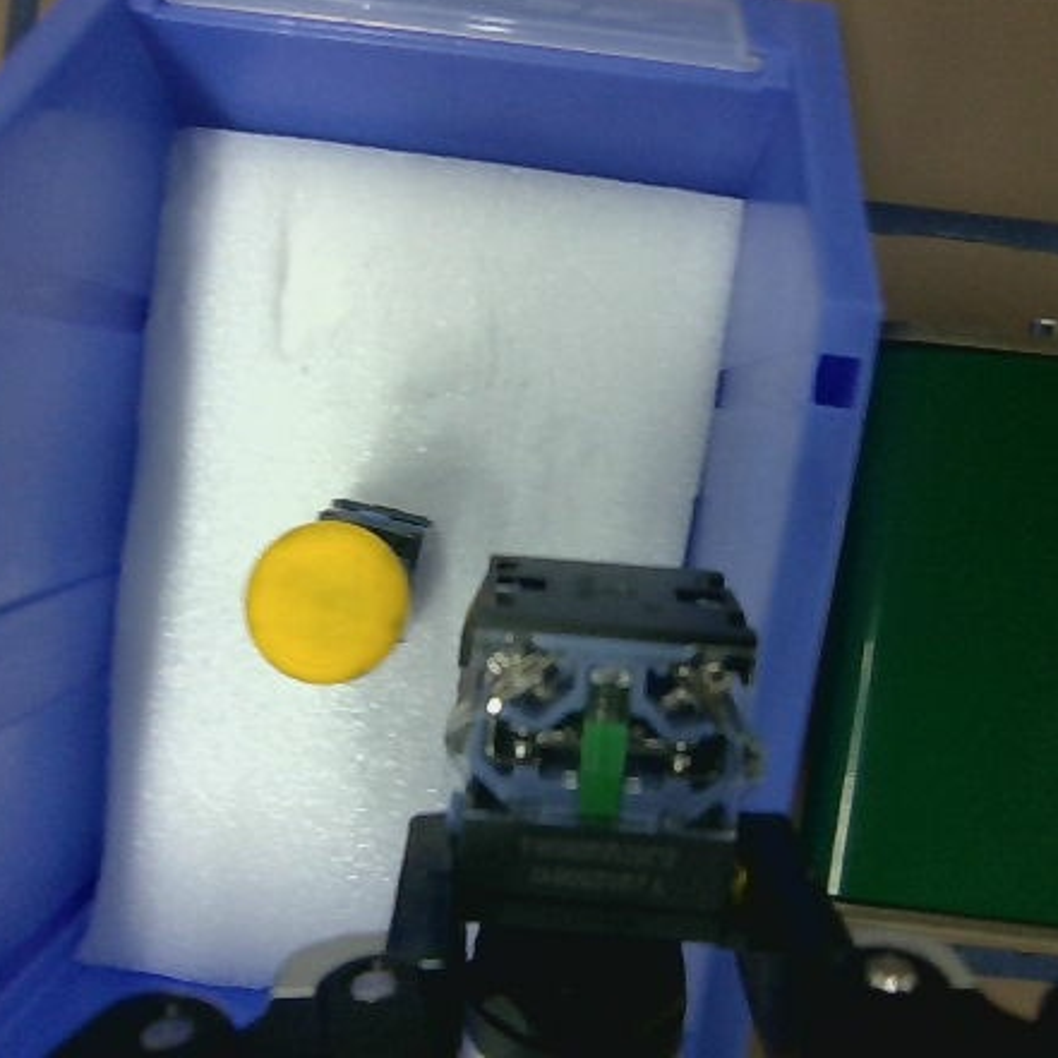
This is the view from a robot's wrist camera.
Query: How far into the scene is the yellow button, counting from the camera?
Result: About 25.6cm
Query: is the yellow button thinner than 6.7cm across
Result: Yes
